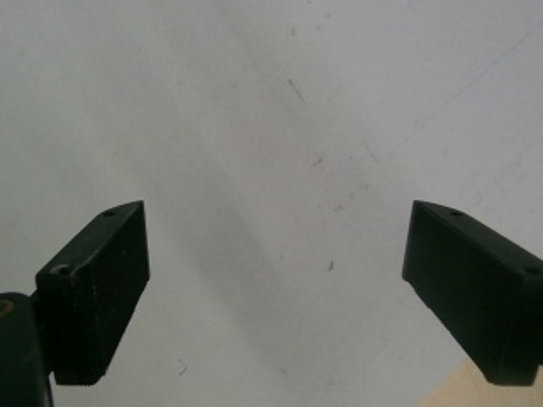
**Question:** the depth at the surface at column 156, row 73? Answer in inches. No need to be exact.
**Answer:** Roughly 7 inches.

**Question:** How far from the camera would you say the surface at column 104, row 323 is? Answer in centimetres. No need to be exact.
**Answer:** Maybe 7 centimetres.

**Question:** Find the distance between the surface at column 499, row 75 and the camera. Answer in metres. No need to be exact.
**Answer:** I'd estimate 0.22 metres.

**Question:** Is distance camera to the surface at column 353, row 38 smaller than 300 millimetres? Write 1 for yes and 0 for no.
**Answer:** 1

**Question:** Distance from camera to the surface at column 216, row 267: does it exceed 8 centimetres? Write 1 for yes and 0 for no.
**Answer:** 1

